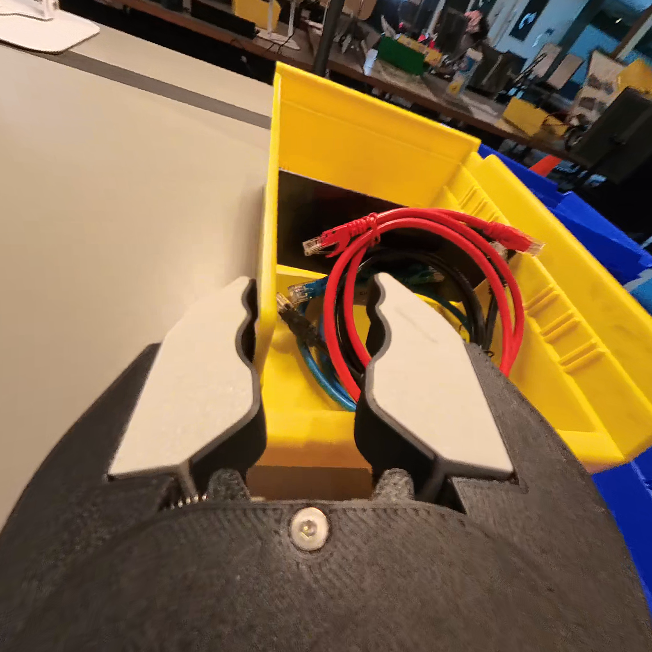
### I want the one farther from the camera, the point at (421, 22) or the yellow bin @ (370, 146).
The point at (421, 22).

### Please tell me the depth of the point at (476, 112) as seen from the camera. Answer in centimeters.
170.7cm.

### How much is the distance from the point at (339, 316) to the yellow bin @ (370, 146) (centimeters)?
20.7cm.

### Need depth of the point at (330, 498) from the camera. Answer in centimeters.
17.3cm.

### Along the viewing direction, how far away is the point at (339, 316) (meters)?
0.208m.

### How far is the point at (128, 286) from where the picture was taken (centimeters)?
20.2cm.

